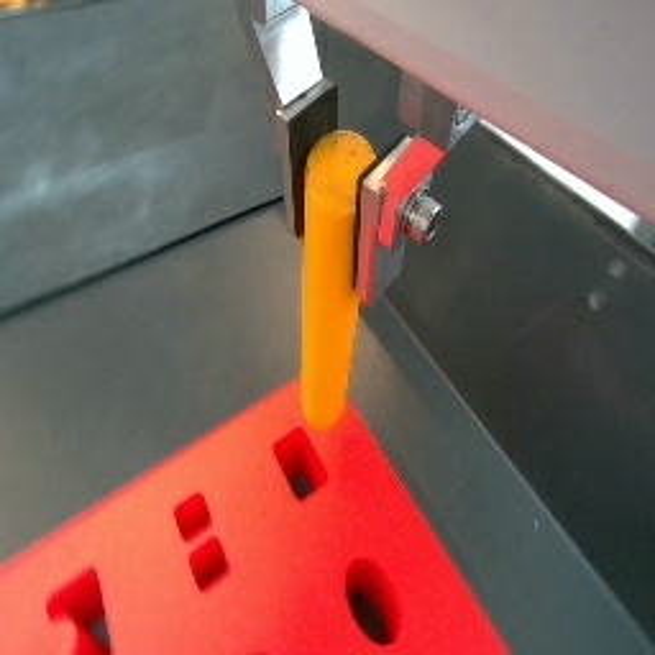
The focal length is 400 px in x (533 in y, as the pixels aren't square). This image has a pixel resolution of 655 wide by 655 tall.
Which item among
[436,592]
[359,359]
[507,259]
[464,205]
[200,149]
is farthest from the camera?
[200,149]

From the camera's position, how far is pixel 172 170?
0.439 m

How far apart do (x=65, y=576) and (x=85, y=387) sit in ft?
0.505

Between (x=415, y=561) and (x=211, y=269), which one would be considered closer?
(x=415, y=561)

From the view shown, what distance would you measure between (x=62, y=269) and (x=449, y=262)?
14.70 inches

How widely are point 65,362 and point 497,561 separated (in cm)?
37.9

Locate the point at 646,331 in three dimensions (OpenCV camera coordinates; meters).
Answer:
(0.196, 0.002, 0.237)

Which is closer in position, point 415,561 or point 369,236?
point 369,236

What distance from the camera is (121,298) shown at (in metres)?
0.401

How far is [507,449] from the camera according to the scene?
32.1 centimetres

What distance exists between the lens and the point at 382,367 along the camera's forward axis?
36.7 centimetres

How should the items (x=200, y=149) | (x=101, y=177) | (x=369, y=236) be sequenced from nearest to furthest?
1. (x=369, y=236)
2. (x=101, y=177)
3. (x=200, y=149)

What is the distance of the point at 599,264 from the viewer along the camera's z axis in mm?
252

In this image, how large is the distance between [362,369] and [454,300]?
0.093 metres

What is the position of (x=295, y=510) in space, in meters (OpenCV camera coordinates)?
(-0.015, 0.084, 0.244)

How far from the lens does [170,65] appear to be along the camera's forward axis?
1.445 feet

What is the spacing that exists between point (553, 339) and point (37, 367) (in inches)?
16.78

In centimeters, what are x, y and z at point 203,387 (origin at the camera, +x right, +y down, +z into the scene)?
(-10.2, 4.0, 35.0)

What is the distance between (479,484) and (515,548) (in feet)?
0.133

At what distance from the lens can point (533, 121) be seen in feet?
0.205

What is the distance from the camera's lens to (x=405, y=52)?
0.074 meters

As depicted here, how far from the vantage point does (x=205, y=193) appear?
453mm

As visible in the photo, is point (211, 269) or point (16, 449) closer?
point (16, 449)
